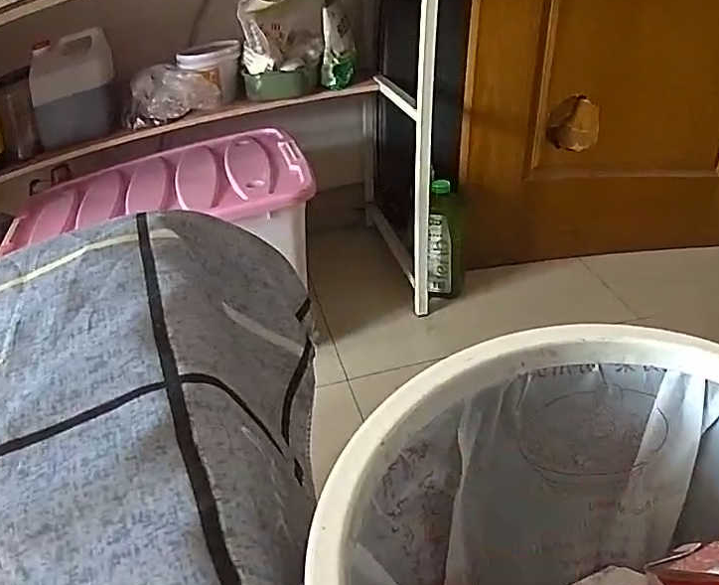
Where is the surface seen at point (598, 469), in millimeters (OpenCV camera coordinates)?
(116, 85, 272)

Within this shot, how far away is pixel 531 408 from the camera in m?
0.263

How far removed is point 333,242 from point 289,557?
1252 millimetres

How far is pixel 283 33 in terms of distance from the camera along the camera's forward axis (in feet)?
3.550

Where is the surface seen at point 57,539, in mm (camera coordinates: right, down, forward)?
(-113, 76, 187)

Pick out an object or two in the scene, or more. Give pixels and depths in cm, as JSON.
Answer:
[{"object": "pink-lidded box", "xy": [180, 187], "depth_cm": 97.8}, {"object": "wooden door", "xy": [627, 9], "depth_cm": 103.2}, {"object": "white trash bin", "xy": [350, 496], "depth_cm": 19.3}, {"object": "grey checked tablecloth", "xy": [30, 496], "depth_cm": 20.5}, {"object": "metal shelf rack", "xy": [428, 111], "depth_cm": 95.4}]

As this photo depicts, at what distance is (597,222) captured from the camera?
1283 mm

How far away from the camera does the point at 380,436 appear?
0.215m

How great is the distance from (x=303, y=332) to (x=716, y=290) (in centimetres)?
113.7

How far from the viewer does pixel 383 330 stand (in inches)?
44.99

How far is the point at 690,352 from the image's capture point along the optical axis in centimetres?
24.7

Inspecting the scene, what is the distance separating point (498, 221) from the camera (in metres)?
1.239

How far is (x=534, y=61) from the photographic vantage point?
1074 mm

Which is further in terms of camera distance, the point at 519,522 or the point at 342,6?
the point at 342,6

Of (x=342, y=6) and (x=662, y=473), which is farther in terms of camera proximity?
(x=342, y=6)

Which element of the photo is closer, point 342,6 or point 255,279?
point 255,279

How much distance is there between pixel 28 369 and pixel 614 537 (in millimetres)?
316

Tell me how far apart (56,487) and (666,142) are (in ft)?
4.348
